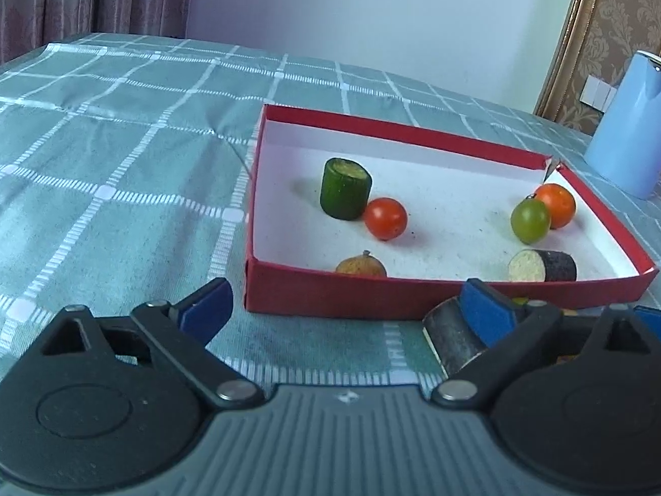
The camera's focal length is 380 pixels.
Hey, how wide's the red tomato at (384,217)? Answer in cm.
3 centimetres
the depth at the green tomato at (529,219)? Answer in cm.
27 centimetres
the depth at the light blue kettle at (636,123)? Answer in cm.
47 centimetres
